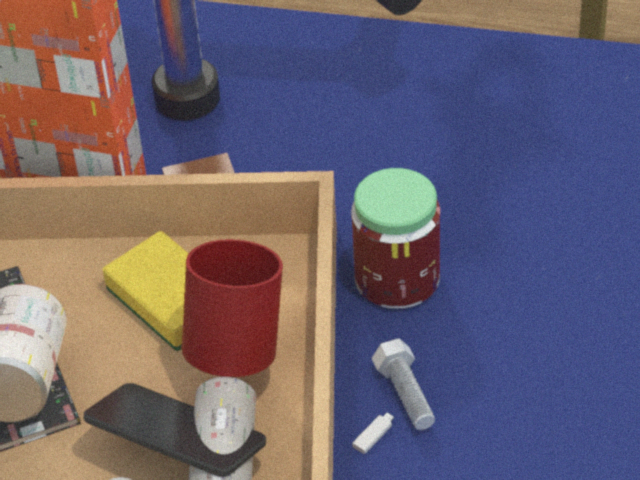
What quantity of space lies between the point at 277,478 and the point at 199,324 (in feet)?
0.49

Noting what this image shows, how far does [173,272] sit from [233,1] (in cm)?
174.2

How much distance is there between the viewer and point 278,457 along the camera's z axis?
59.81 inches

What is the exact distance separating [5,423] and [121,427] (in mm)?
128

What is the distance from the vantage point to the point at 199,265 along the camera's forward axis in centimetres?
153.8

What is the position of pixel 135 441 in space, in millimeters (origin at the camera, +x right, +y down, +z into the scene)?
(-156, 170, 1474)

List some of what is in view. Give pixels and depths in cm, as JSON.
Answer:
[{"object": "mug", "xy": [231, 314], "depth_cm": 148.6}, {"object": "bolt", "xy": [404, 381], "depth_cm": 154.3}]

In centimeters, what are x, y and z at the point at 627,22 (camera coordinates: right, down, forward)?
(56.6, -40.1, 321.1)

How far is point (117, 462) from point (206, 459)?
0.11 meters

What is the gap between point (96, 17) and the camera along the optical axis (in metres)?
1.55

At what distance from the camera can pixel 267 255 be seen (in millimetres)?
1537

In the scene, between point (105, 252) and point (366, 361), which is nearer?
point (366, 361)

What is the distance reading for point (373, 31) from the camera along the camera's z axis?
6.277ft

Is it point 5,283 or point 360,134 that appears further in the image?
point 360,134

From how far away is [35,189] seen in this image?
5.462 feet

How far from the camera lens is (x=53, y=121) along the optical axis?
5.436 ft

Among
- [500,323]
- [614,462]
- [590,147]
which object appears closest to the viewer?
[614,462]

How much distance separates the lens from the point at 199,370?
1.59m
